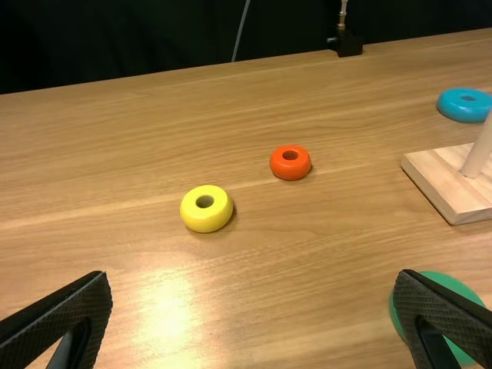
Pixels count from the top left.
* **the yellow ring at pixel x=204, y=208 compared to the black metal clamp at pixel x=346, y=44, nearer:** the yellow ring
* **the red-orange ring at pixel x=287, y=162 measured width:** 0.042 meters
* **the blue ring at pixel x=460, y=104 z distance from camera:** 0.367 meters
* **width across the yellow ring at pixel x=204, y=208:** 0.046 meters
